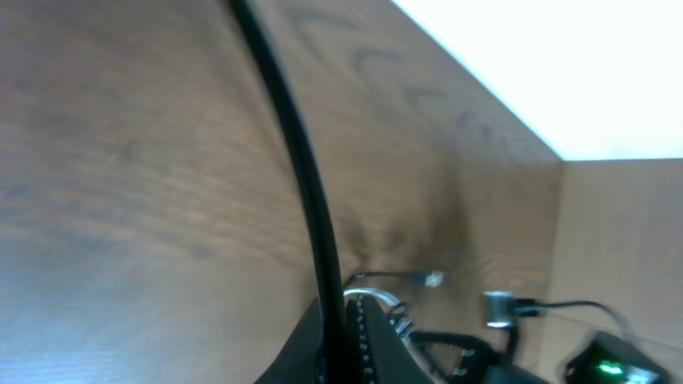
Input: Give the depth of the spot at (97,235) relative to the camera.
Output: 9.8 inches from the camera.
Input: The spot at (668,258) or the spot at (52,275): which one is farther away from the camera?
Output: Looks like the spot at (668,258).
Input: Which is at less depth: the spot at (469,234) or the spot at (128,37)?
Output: the spot at (128,37)
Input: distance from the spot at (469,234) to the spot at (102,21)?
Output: Around 22.5 inches, point to point.
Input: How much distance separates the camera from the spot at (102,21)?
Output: 9.7 inches from the camera.
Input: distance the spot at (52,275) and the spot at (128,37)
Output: My estimate is 7.0 inches.
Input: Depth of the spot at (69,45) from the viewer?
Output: Estimated at 9.2 inches.
